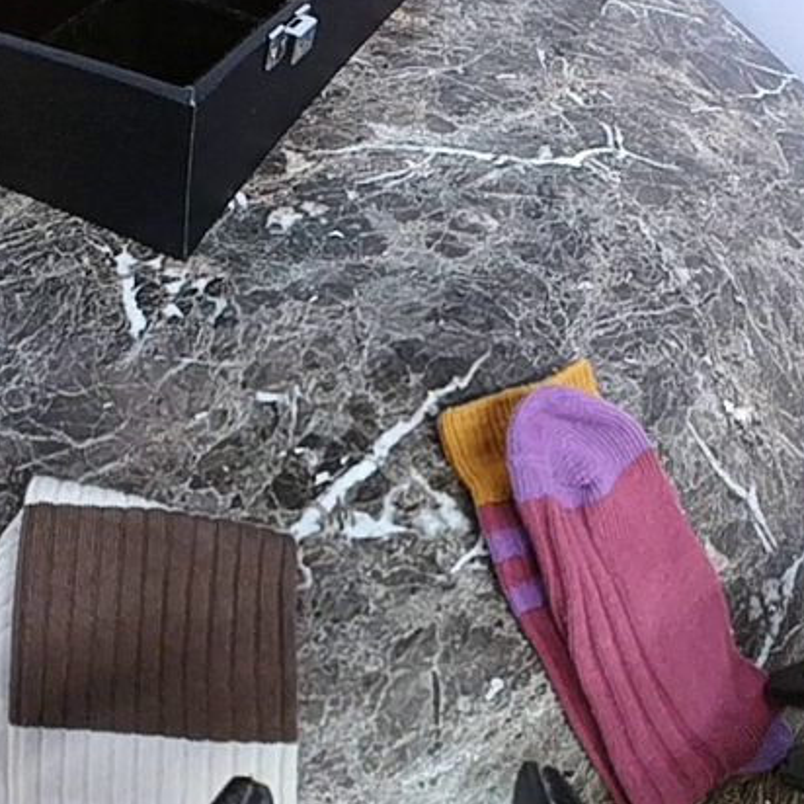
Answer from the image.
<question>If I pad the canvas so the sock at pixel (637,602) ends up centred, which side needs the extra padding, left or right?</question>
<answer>right</answer>
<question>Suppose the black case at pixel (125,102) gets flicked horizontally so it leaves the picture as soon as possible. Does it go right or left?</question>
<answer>left</answer>
